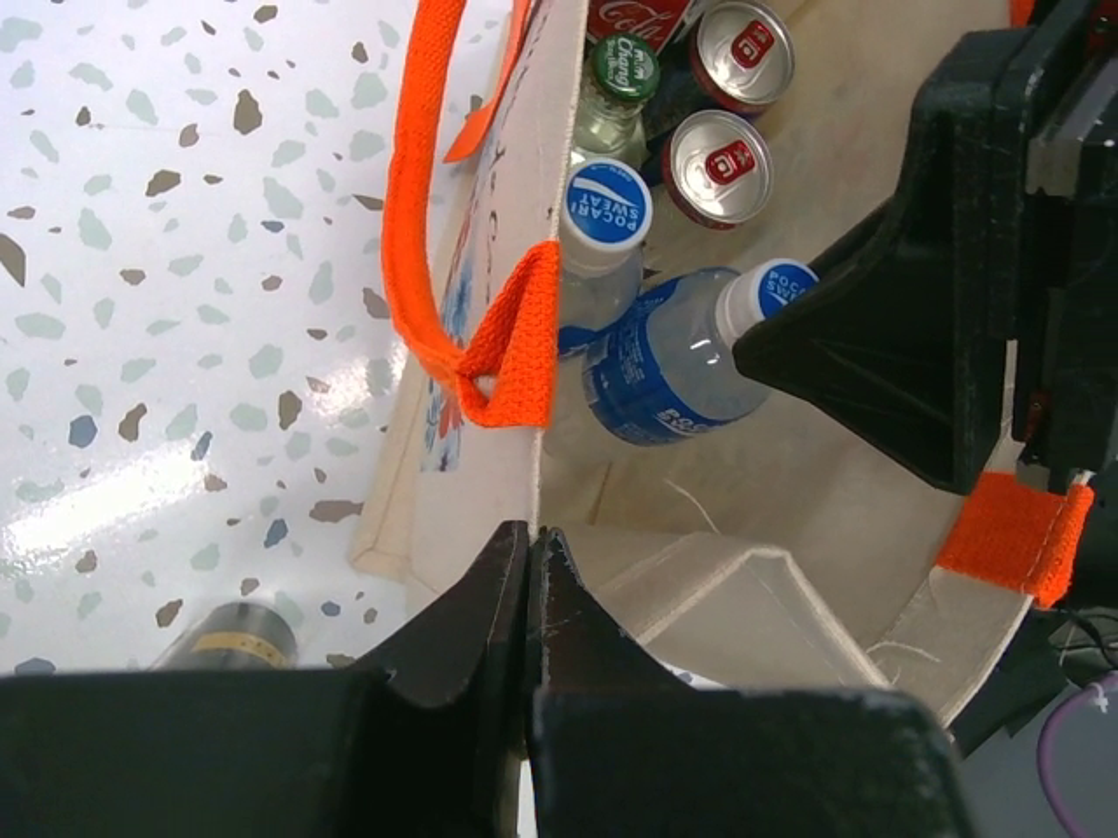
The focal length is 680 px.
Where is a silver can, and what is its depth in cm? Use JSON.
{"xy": [717, 161], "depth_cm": 30.0}
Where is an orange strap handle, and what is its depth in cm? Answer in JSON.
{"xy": [510, 350], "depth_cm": 13.7}
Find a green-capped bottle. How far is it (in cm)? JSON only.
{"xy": [622, 68], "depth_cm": 25.2}
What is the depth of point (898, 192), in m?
0.13
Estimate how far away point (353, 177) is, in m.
0.38
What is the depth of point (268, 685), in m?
0.03
